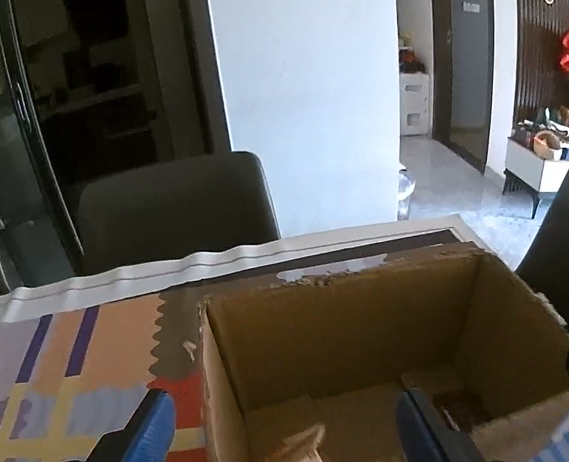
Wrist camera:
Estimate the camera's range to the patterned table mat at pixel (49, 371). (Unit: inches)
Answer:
That's 16.3 inches.
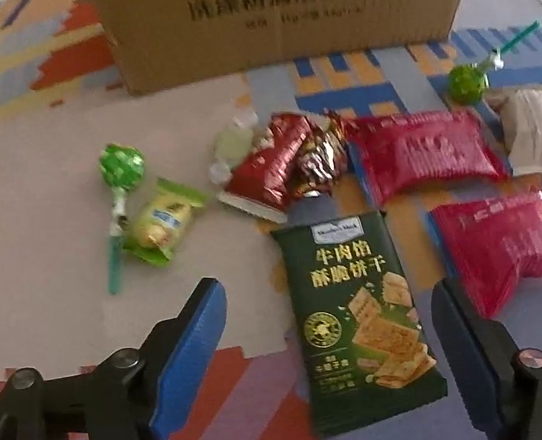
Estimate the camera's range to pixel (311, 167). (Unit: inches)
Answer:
That's 6.6 inches.
